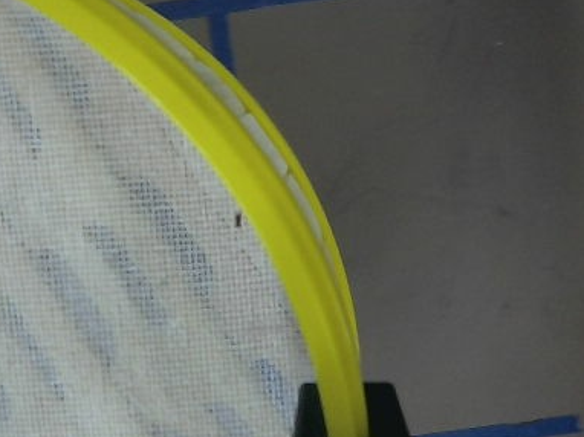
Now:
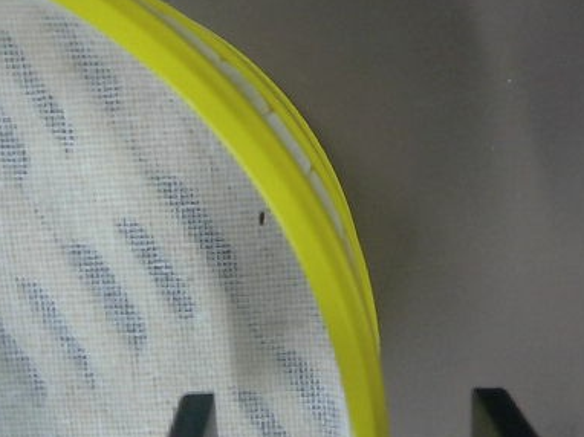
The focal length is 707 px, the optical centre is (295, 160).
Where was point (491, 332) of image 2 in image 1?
hidden
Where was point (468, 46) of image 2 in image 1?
hidden
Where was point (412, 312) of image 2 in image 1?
hidden
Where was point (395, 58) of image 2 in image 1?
hidden
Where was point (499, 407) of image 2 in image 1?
on the gripper
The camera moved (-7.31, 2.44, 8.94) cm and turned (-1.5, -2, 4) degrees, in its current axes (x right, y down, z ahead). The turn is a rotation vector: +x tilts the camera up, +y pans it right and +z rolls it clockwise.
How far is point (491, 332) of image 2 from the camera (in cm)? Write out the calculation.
Match in image 1: hidden, so can't triangulate
Estimated depth ≈ 25.3 cm
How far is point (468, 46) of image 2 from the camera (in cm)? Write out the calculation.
Match in image 1: hidden, so can't triangulate
Estimated depth ≈ 24.3 cm
